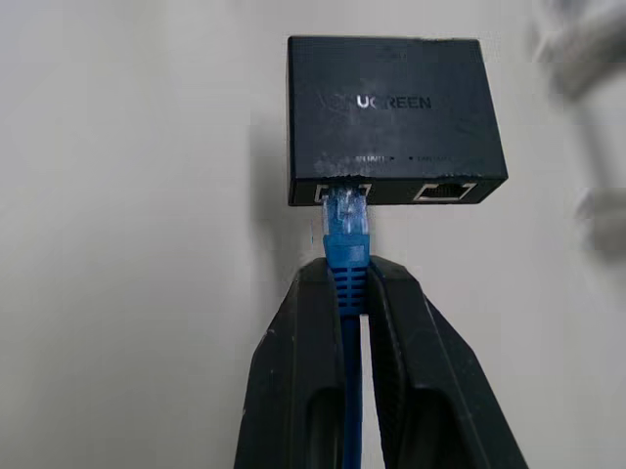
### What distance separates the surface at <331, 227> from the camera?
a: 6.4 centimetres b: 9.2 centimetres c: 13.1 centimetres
b

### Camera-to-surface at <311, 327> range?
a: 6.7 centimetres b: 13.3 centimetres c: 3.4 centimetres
a

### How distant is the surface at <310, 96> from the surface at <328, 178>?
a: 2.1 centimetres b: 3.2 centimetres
a

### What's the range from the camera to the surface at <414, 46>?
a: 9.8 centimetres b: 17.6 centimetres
a

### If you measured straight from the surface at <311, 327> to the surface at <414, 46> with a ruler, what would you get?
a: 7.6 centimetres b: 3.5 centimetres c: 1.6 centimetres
a

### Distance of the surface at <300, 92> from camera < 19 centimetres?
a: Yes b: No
a

